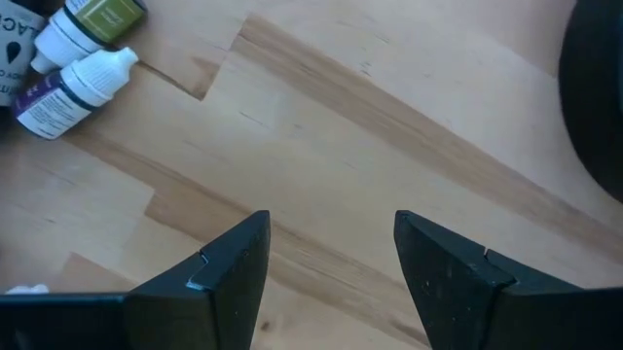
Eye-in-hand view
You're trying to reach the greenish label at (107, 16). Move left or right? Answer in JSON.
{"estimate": "left"}

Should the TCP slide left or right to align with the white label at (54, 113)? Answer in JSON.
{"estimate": "left"}

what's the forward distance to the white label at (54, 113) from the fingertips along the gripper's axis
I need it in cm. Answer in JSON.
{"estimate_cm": 2.3}

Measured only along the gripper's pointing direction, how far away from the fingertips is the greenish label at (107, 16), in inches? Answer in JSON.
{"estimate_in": 1.4}

